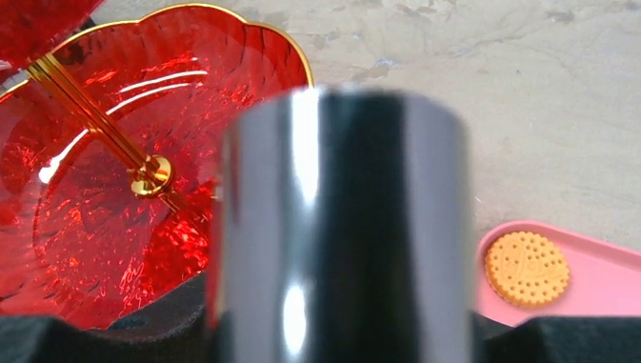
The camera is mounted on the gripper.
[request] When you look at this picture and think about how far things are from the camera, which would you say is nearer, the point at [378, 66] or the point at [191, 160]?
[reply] The point at [191, 160]
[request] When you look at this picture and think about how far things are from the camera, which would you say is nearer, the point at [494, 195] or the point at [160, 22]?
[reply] The point at [160, 22]
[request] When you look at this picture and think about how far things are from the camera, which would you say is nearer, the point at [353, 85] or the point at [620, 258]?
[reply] The point at [620, 258]
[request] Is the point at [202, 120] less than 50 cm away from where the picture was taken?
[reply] Yes
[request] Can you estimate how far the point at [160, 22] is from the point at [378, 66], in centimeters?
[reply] ~21.3 cm
